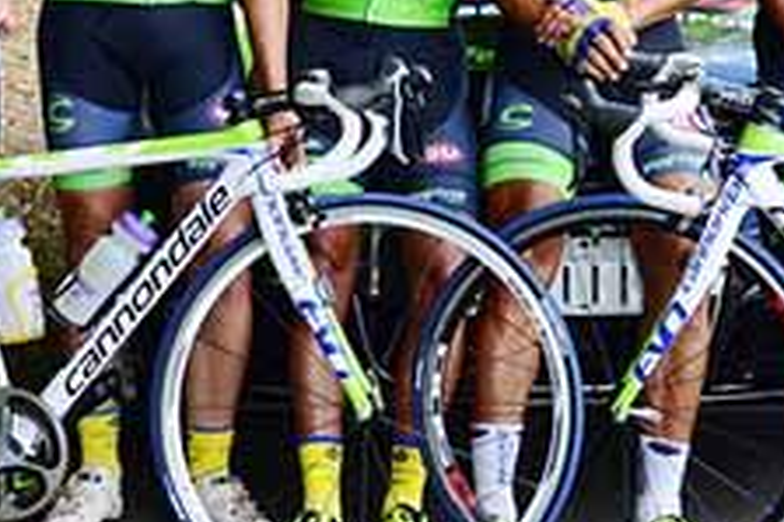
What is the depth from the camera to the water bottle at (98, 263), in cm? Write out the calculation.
Opposite edges: (148, 216), (60, 319)
Real size across the view ≈ 25.2 cm
Size in the image = √((148 - 60)² + (319 - 216)²) = 135 px
Focal length ≈ 1930 px
Depth = focal length · real size / size in the image = 1930 · 25.2 / 135 = 360.3 cm
